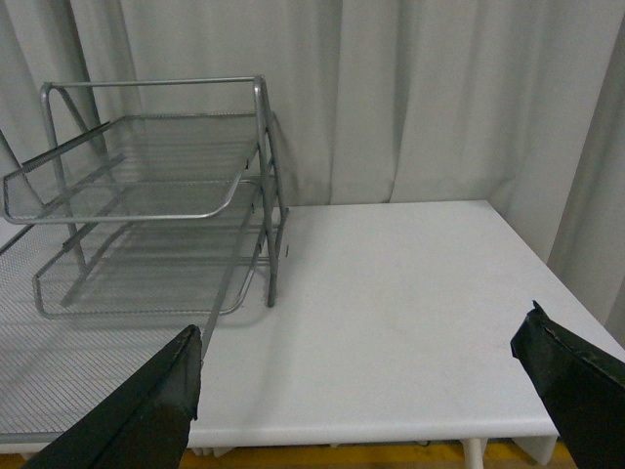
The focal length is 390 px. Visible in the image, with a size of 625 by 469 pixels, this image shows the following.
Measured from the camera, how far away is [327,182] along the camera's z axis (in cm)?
71.5

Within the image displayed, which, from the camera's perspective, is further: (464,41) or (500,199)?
(500,199)

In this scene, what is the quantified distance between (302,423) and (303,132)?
46.5 centimetres

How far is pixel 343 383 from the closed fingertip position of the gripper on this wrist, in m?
0.325

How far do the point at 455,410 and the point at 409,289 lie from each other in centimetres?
18.4

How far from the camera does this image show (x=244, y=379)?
408 mm

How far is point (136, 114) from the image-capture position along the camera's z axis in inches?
24.86

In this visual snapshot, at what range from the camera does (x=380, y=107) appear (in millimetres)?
637

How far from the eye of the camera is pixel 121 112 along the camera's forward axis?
2.056ft

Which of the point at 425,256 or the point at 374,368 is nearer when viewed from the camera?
the point at 374,368

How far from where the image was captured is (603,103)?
0.611 metres

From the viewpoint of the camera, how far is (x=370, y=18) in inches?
22.18

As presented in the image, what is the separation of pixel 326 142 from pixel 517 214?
37.3cm

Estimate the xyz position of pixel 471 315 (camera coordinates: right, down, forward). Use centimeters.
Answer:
(19.6, 9.4, 47.9)

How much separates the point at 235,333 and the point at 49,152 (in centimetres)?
31.1

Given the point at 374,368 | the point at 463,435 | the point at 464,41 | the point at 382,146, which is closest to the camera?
the point at 463,435

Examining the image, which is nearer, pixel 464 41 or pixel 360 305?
pixel 360 305

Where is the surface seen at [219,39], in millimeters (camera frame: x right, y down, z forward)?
(-140, -298, 576)

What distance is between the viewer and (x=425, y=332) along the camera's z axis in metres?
0.455

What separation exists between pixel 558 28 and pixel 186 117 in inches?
22.92

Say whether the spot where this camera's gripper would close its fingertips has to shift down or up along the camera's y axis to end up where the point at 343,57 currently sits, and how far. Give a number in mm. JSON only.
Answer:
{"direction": "up", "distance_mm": 301}

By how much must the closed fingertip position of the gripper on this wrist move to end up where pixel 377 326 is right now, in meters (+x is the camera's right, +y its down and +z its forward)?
(0.070, 0.083, 0.367)

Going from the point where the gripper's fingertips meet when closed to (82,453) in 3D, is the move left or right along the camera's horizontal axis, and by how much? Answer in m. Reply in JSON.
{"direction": "left", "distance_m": 0.045}

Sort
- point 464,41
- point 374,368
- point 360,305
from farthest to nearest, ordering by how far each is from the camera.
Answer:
1. point 464,41
2. point 360,305
3. point 374,368

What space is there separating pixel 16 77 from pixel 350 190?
567mm

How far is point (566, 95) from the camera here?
23.30 inches

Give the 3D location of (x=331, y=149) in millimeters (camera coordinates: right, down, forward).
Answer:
(32, -156, 679)
